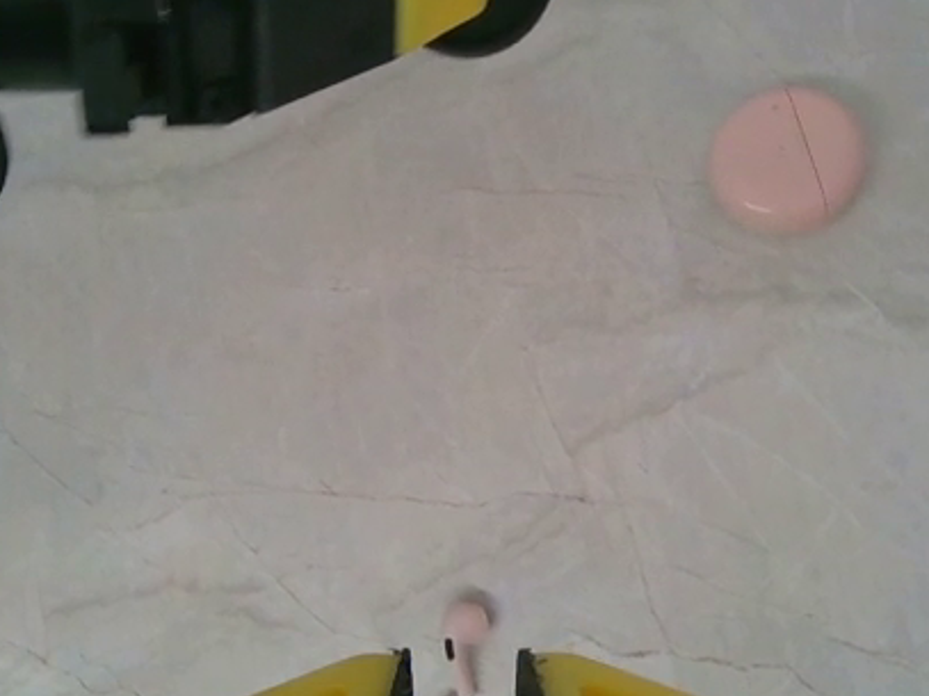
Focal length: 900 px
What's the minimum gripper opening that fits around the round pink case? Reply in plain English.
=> To fit around the round pink case, the fingers should spread 4.8 cm.
